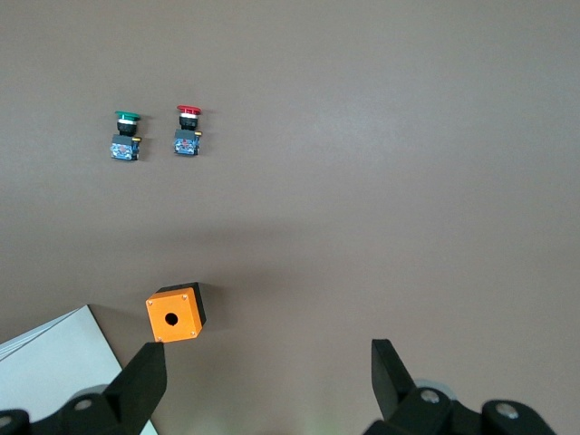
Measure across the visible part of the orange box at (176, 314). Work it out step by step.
Physical size ~ 9.1 cm
Opposite edges: (170, 287), (182, 339)
Size in the image = sqrt((182 - 170)**2 + (339 - 287)**2) = 53 px
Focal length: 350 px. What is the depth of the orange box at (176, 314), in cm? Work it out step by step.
Distance = focal length * physical size / size in the image = 350 * 9.1 / 53 = 60.1 cm
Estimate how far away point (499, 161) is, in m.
0.597
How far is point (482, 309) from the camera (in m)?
0.635
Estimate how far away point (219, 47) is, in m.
0.579
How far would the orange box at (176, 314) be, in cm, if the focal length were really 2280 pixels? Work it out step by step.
Distance = focal length * physical size / size in the image = 2280 * 9.1 / 53 = 391.5 cm
